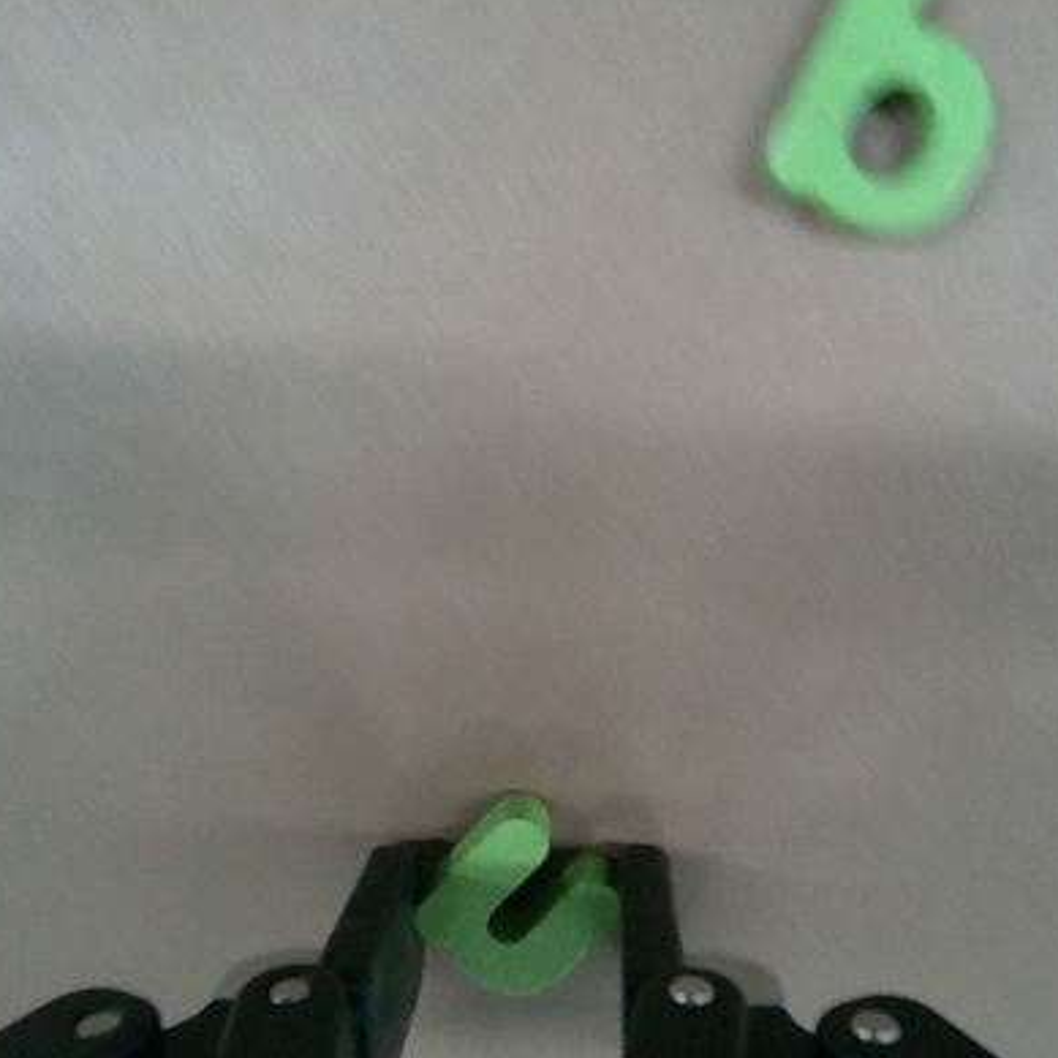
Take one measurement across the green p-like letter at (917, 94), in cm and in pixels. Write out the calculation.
Real size ≈ 2.5 cm
Opposite edges: (811, 41), (993, 132)
Size in pixels = √((993 - 811)² + (132 - 41)²) = 203 px
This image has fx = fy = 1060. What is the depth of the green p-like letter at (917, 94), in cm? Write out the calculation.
Distance from the camera = focal length · real size / size in pixels = 1060 · 2.5 / 203 = 13.1 cm
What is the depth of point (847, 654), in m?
0.148
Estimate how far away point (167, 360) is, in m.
0.146
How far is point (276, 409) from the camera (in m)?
0.147
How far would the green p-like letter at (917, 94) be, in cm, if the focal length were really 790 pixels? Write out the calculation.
Distance from the camera = focal length · real size / size in pixels = 790 · 2.5 / 203 = 9.7 cm
